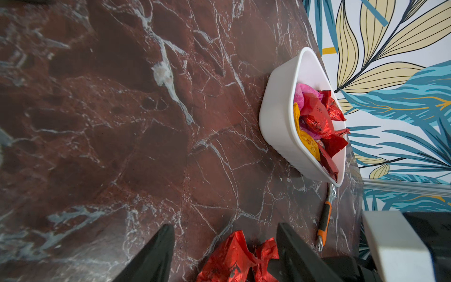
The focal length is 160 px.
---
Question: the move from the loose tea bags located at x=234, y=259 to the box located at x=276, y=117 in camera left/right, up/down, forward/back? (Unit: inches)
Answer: Right 2.4 inches / up 5.6 inches / forward 2.4 inches

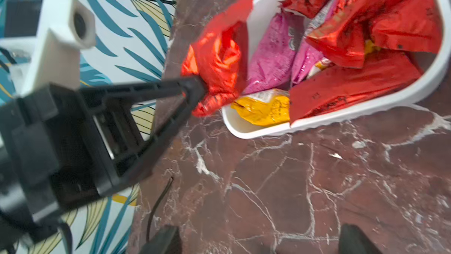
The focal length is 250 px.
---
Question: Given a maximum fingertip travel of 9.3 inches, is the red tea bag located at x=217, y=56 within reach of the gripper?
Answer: Yep

